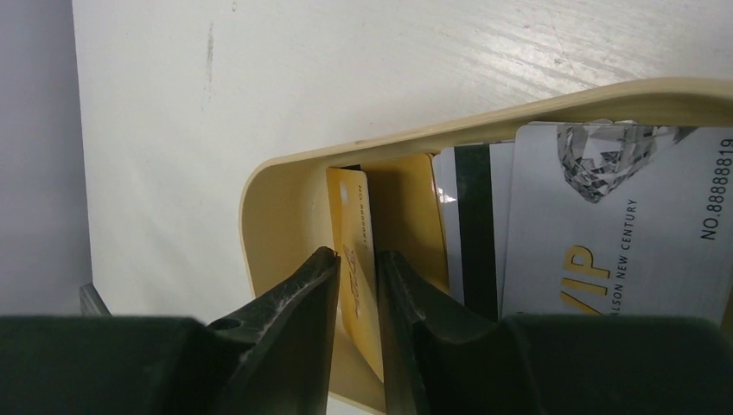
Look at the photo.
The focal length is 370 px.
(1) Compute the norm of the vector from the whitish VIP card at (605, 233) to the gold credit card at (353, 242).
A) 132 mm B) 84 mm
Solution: B) 84 mm
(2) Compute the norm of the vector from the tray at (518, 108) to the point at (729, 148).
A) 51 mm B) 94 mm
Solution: A) 51 mm
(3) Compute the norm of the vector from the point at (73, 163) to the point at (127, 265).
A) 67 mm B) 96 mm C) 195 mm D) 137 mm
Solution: C) 195 mm
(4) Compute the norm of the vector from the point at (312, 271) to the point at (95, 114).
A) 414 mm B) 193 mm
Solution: A) 414 mm
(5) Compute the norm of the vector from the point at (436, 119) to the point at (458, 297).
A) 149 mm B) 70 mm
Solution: B) 70 mm
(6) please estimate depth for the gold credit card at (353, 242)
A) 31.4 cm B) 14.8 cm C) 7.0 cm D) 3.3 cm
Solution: B) 14.8 cm
